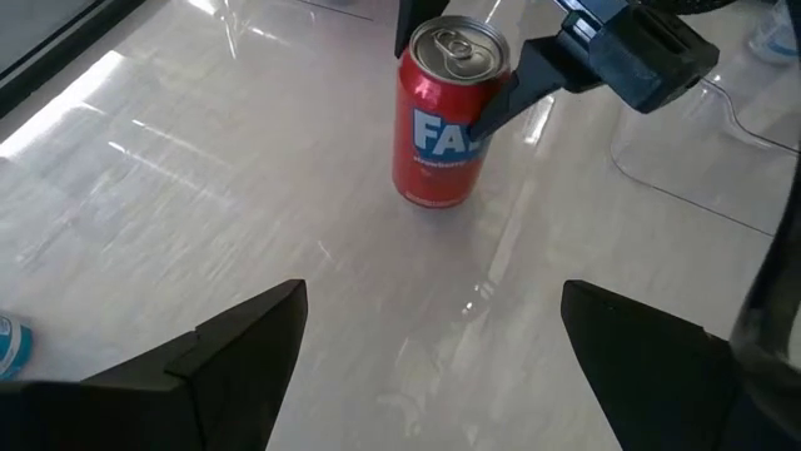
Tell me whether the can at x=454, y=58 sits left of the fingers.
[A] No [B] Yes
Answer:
A
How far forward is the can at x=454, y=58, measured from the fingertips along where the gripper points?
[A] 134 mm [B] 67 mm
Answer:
A
